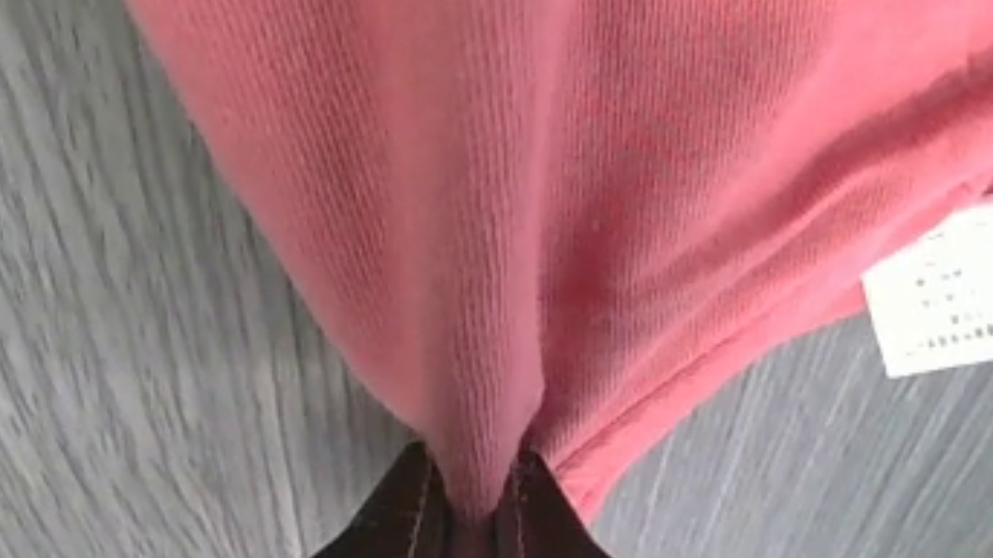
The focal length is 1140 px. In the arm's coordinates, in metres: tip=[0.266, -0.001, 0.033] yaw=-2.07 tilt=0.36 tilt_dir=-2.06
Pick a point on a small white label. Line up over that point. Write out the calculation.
Small white label: pixel (962, 296)
Spot straight below the gripper: (472, 459)
Offset right in the image ≈ 0.086 m
Offset up in the image ≈ -0.009 m (measured in the arm's xy plane; from this camera angle, the point appears above the landing spot)
Image right, in the arm's axes = (cos(yaw), sin(yaw)) = (cos(-2.07), sin(-2.07)) = (-0.479, -0.878)
Image up, in the arm's axes = (-sin(yaw), cos(yaw)) = (0.878, -0.479)
Move = offset right × image right + offset up × image up = 0.086 × (-0.479, -0.878) + (-0.009) × (0.878, -0.479) = (-0.049, -0.071) m
Goal = tip + move = (0.266, -0.001) + (-0.049, -0.071) = (0.217, -0.072) m
Distance to move = √((-0.049)² + (-0.071)²) = 0.086 m
Lined up before the move (within 0.02 m)? 0.086 ≥ 0.02, so no
